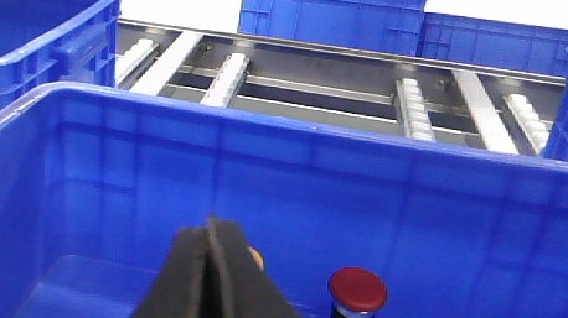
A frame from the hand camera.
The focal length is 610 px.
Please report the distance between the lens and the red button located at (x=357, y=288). 16.2 inches
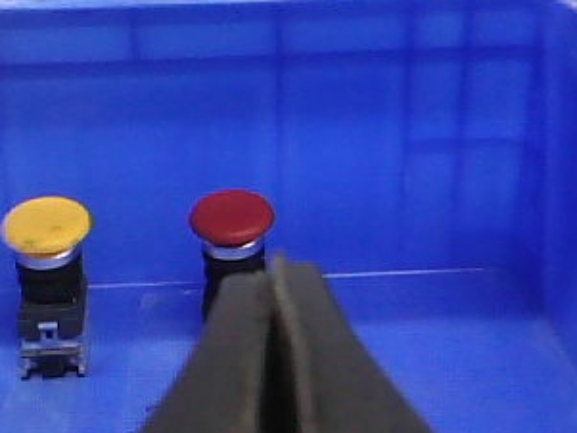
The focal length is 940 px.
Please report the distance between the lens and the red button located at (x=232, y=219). 16.7 inches
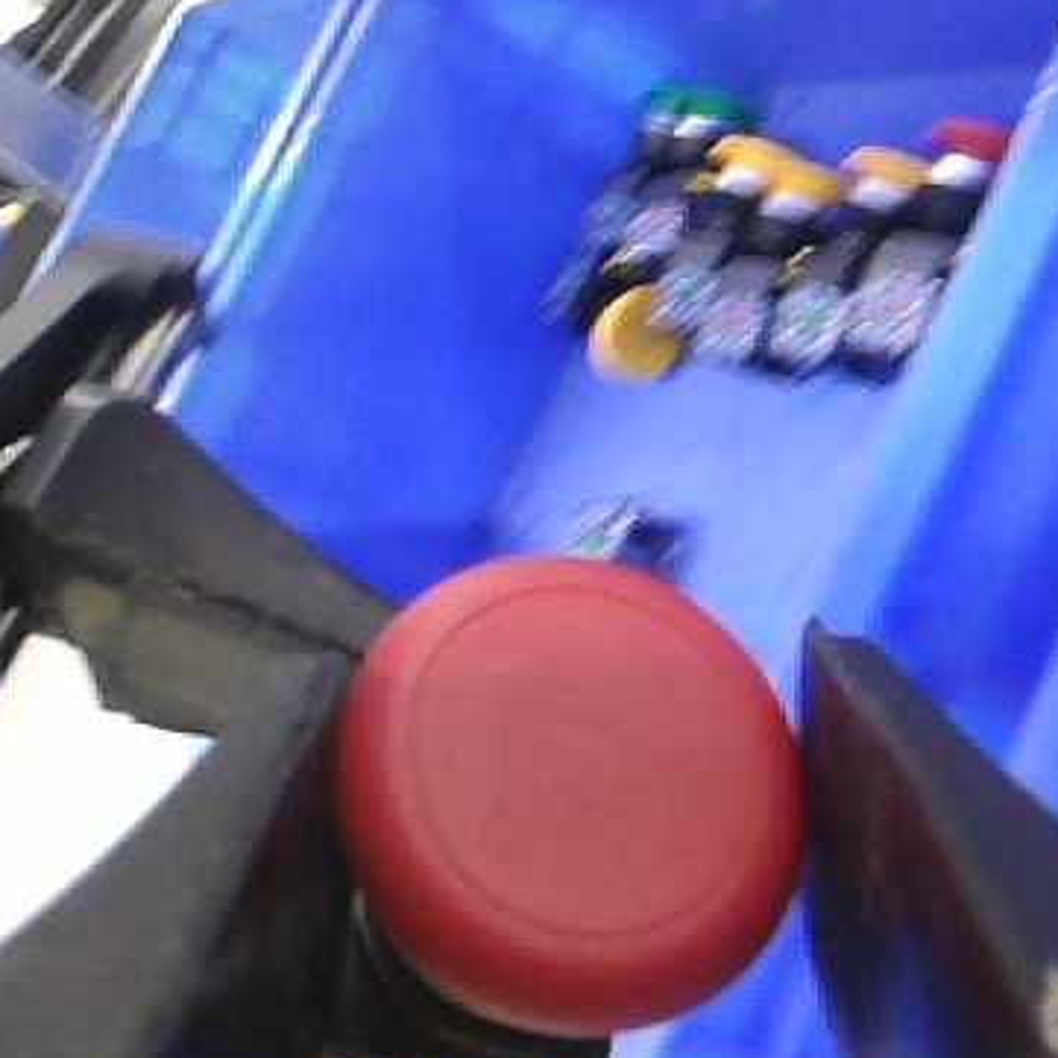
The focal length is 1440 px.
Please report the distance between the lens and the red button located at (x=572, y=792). 3.9 inches
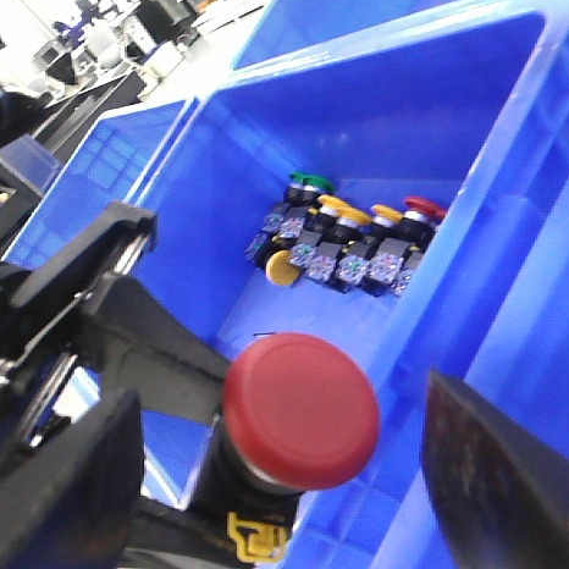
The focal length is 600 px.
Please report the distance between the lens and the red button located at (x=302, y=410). 5.7 inches
